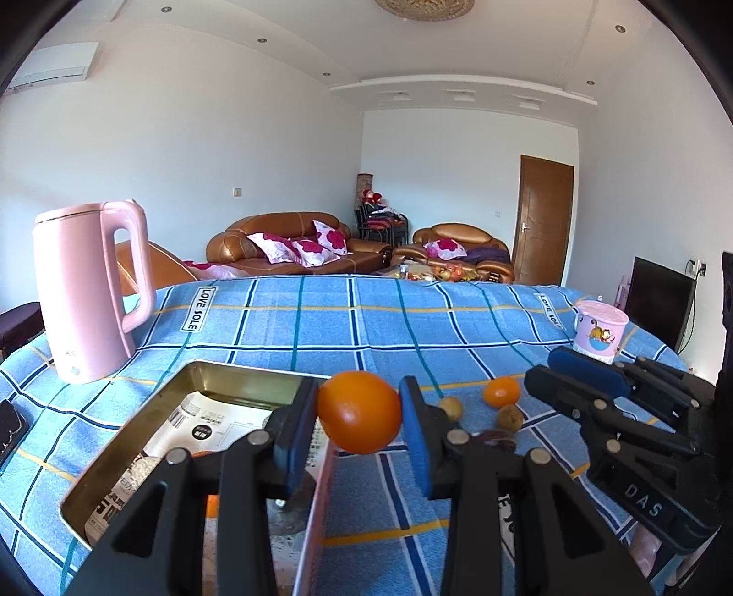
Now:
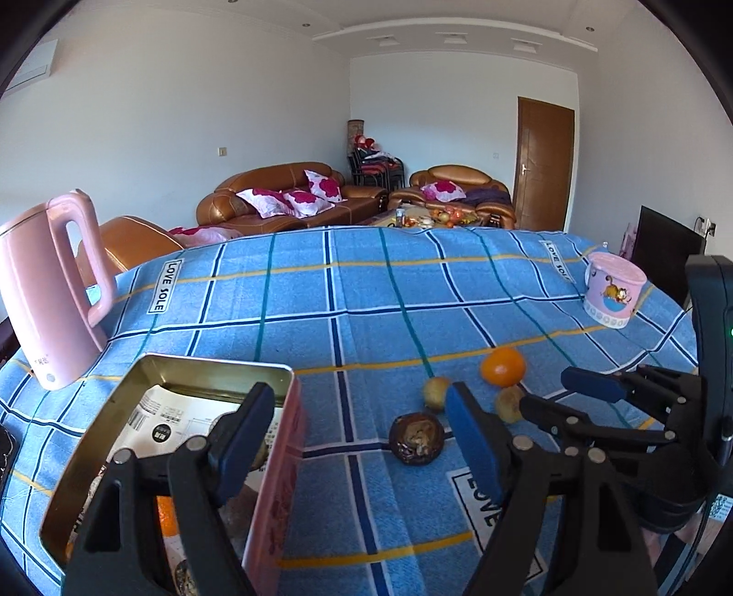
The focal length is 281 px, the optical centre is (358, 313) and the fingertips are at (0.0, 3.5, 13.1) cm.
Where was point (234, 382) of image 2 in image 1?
[278, 392]
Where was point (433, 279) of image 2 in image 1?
[442, 325]
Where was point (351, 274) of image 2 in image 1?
[372, 317]
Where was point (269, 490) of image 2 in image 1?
[323, 481]
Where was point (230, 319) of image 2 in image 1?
[264, 344]
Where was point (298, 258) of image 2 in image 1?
[325, 299]
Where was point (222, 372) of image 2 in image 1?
[269, 382]
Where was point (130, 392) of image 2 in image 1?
[174, 392]
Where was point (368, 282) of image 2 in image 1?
[386, 324]
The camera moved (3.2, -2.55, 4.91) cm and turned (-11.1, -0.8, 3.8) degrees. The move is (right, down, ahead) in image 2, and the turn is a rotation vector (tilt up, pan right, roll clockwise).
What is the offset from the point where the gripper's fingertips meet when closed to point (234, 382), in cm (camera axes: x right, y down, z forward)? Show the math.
Same point in image 1: (278, 392)
Lens distortion: too large to triangulate
Estimated depth ≈ 19.8 cm
Right of the camera ≈ -9.6 cm
Down from the camera ≈ 5.4 cm
From the fingertips = (right, down, depth) - fingertips = (-9.6, 5.4, 19.8) - (0.0, 3.5, 13.1) = (-9.6, 1.9, 6.7) cm
Between the fingers? no
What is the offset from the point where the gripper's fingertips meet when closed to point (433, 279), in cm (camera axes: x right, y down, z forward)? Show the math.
Same point in image 1: (442, 325)
Lens distortion: too large to triangulate
Estimated depth ≈ 35.3 cm
Right of the camera ≈ 9.8 cm
Down from the camera ≈ -4.4 cm
From the fingertips = (right, down, depth) - fingertips = (9.8, -4.4, 35.3) - (0.0, 3.5, 13.1) = (9.8, -7.9, 22.2) cm
Between the fingers? no
